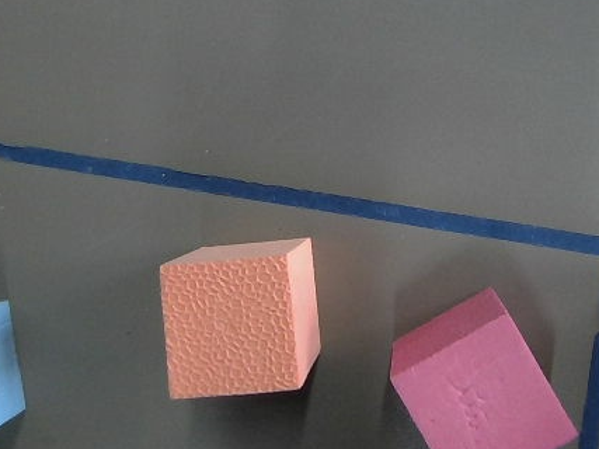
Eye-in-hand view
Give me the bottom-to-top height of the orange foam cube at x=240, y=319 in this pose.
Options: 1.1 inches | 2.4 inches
2.4 inches
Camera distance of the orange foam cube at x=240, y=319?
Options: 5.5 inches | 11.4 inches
11.4 inches
